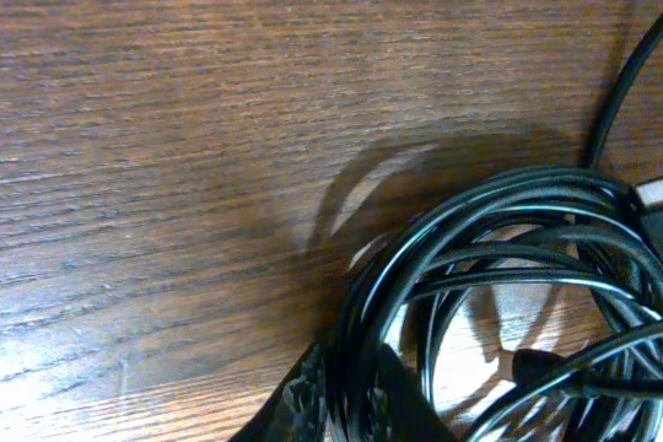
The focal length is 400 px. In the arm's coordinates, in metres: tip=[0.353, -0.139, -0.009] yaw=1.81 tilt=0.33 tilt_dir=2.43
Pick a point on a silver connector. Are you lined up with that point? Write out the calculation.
Silver connector: pixel (658, 192)
Going straight down, the gripper lands at: (351, 362)
Offset right in the picture ≈ 0.078 m
Offset up in the picture ≈ 0.040 m
Picture right, in the arm's axes = (cos(yaw), sin(yaw)) = (cos(1.81), sin(1.81)) = (-0.237, 0.972)
Picture up, in the arm's axes = (-sin(yaw), cos(yaw)) = (-0.972, -0.237)
Move = offset right · picture right + offset up · picture up = 0.078 · (-0.237, 0.972) + 0.040 · (-0.972, -0.237) = (-0.057, 0.066) m
Goal = tip + move = (0.353, -0.139) + (-0.057, 0.066) = (0.296, -0.073) m
Length of the move = √((-0.057)² + 0.066²) = 0.087 m
Lined up (within 0.02 m)? 0.087 ≥ 0.02, so no
